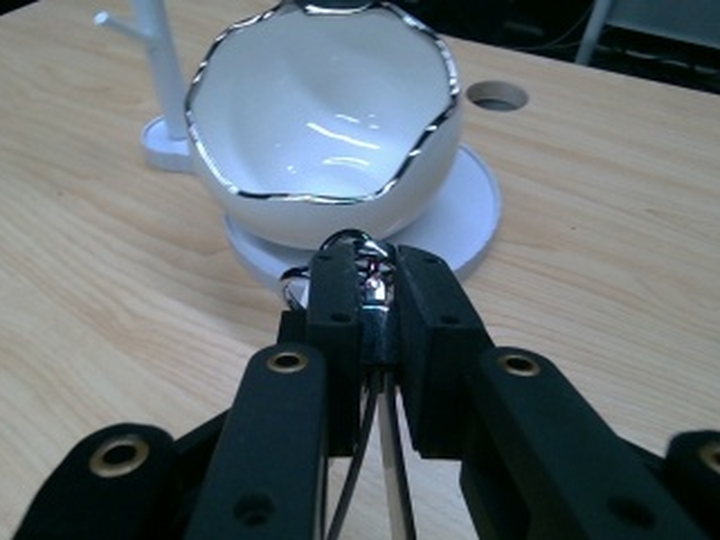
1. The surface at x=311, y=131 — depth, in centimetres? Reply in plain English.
The camera is separated from the surface at x=311, y=131 by 29.3 cm.
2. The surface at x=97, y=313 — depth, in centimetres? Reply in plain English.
The camera is separated from the surface at x=97, y=313 by 25.6 cm.
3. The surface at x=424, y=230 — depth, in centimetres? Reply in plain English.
The camera is separated from the surface at x=424, y=230 by 27.7 cm.
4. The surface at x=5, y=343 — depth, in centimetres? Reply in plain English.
The camera is separated from the surface at x=5, y=343 by 24.3 cm.
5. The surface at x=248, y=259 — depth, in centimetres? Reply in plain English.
The camera is separated from the surface at x=248, y=259 by 26.4 cm.
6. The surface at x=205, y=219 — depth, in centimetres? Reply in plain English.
The camera is separated from the surface at x=205, y=219 by 30.5 cm.
